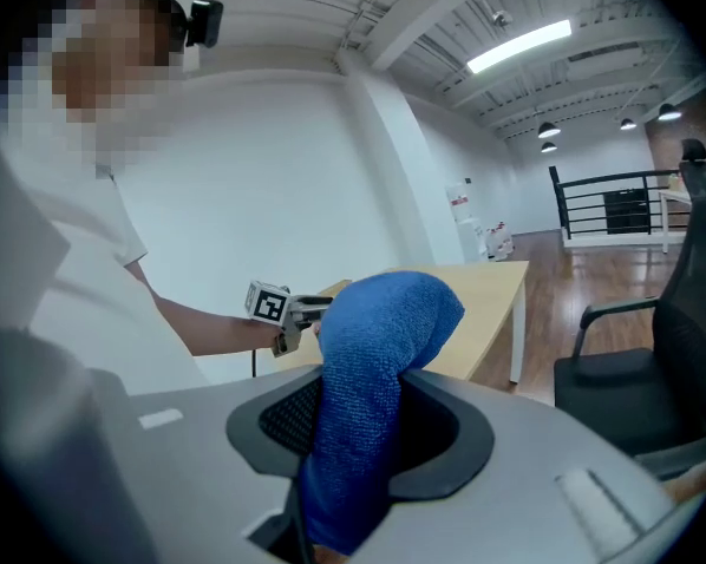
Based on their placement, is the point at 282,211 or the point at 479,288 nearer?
the point at 479,288

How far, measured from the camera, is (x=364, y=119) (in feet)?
4.141

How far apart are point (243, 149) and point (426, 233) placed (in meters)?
1.484

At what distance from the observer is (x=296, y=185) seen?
110.7 cm

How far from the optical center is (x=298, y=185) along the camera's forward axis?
3.647 ft

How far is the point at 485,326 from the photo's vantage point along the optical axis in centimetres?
41.1

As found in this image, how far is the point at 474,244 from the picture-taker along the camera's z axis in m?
1.744

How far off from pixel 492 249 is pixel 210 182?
11.000 ft

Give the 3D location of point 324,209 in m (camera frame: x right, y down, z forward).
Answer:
(-0.207, -0.514, 1.206)

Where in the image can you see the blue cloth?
(377,335)

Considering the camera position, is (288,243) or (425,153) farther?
(425,153)

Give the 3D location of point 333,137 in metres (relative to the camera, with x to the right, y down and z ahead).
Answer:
(-0.170, -1.180, 1.216)

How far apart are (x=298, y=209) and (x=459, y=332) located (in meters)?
1.138

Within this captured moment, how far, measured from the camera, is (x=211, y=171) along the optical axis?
838 mm

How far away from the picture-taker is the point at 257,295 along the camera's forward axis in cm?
30.5

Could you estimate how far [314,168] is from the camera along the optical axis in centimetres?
116.0

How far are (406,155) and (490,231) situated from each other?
204.9 cm

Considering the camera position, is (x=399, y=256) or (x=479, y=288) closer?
(x=479, y=288)
